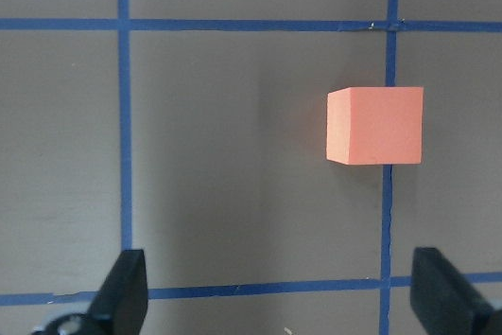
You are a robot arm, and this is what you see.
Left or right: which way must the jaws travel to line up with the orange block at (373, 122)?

Right.

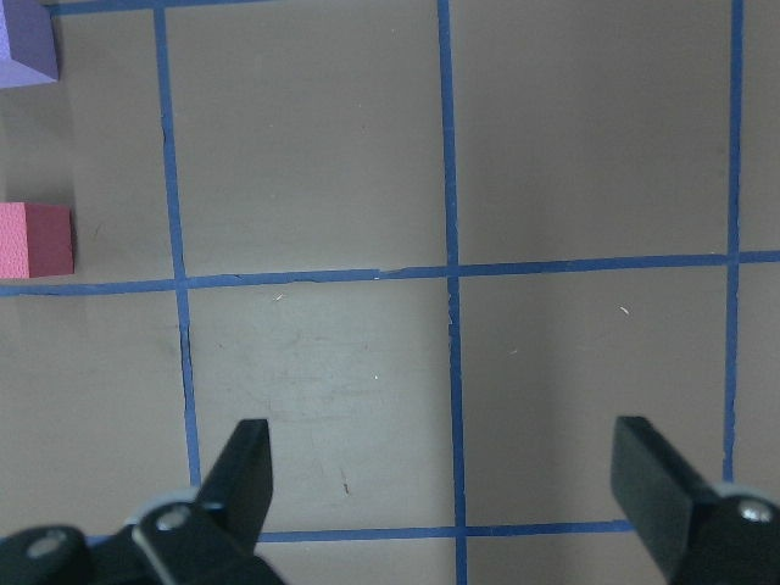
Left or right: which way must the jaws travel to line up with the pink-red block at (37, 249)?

Left.

